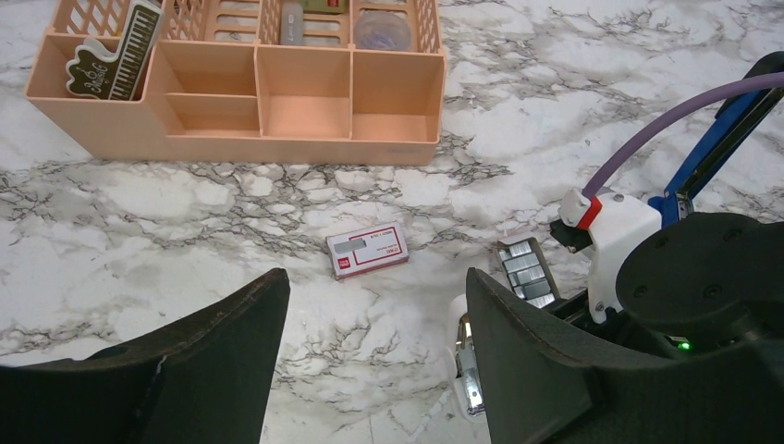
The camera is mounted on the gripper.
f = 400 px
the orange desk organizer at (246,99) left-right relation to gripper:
left
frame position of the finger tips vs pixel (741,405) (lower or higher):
higher
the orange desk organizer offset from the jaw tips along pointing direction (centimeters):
23.1
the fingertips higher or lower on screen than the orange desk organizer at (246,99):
lower
